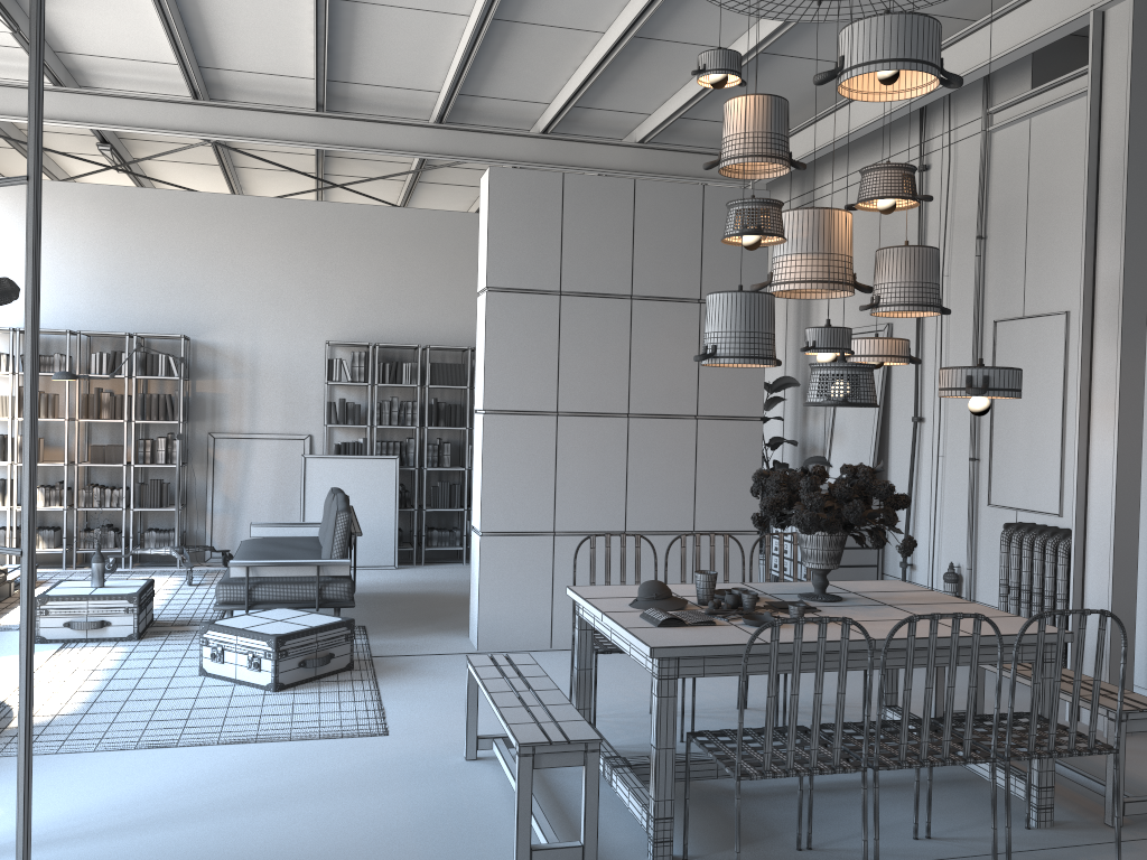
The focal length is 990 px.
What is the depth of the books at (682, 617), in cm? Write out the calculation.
Opposite edges: (640, 617), (711, 617)
Real size ~ 28.5 cm
Size in pixels = 711 - 640 = 71 px
Depth = focal length * real size / size in pixels = 990 * 28.5 / 71 = 397.4 cm
